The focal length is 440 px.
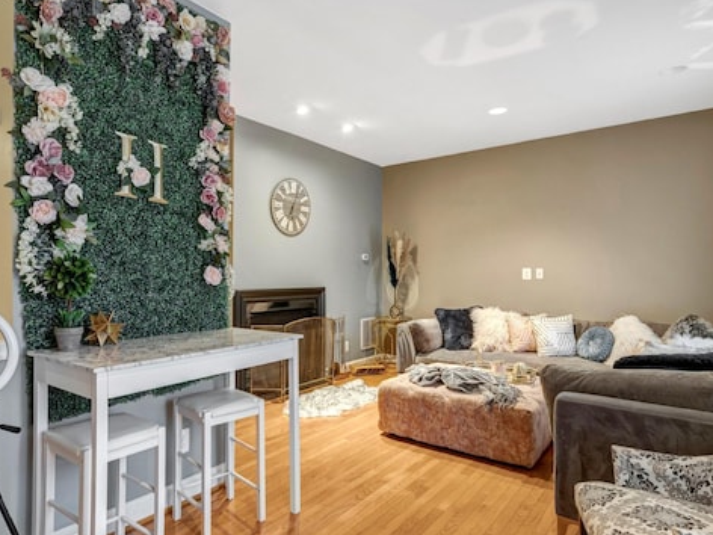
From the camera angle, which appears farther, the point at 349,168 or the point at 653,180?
the point at 349,168

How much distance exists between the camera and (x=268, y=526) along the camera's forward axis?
6.80 ft

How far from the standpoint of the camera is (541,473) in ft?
9.18

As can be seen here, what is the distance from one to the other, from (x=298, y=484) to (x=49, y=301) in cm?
146

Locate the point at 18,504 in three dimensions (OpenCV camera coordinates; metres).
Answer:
(-1.39, 0.97, 1.69)

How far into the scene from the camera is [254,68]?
10.8 feet

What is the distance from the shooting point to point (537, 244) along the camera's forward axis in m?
5.19

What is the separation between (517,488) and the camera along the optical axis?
102 inches

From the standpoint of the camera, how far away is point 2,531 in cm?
165

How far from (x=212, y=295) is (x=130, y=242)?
1.81ft

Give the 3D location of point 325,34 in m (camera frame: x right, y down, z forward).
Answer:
(-0.21, -1.48, 2.82)

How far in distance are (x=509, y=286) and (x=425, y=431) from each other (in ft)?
8.96

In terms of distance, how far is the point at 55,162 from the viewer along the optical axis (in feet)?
5.87

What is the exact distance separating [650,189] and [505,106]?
1.77 m

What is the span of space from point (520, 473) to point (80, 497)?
2438mm

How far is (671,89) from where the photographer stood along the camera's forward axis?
3855mm

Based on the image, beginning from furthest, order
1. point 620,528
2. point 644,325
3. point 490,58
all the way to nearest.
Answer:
point 644,325 > point 490,58 > point 620,528

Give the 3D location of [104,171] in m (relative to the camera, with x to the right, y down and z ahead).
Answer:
(-1.19, -0.45, 2.00)

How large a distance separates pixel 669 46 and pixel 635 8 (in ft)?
2.20

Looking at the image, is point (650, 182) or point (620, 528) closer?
point (620, 528)

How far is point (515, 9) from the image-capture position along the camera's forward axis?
2.64 meters

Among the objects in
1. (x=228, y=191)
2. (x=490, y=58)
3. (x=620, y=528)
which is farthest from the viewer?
(x=490, y=58)

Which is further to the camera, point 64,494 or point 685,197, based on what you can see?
point 685,197
